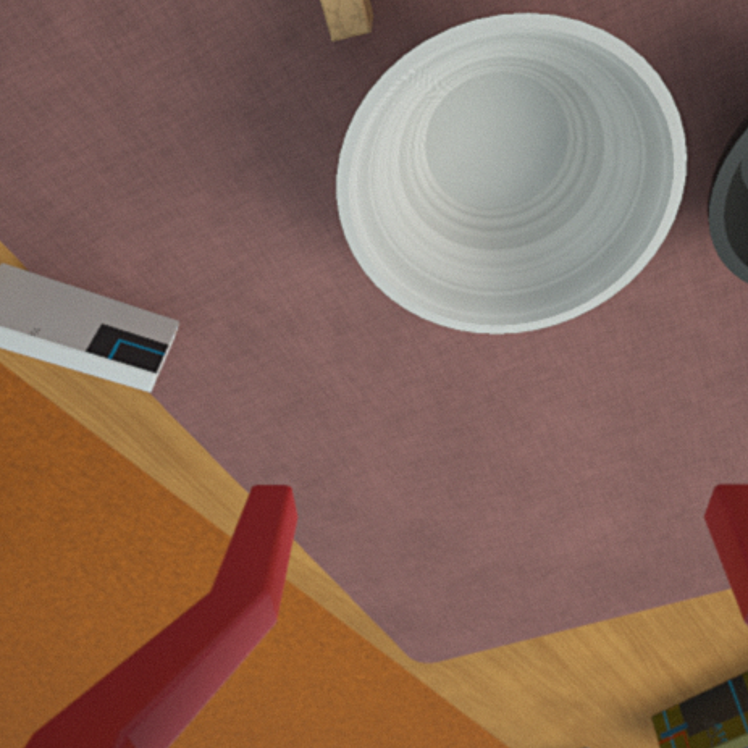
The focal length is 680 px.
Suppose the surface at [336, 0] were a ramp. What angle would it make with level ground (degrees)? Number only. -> 0
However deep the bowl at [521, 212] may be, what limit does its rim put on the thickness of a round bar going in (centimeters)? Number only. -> 9.8
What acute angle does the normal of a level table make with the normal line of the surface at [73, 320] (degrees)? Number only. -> 90
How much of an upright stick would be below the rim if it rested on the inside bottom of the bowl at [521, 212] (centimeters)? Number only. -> 4.1
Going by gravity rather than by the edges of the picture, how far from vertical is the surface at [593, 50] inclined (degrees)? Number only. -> 29
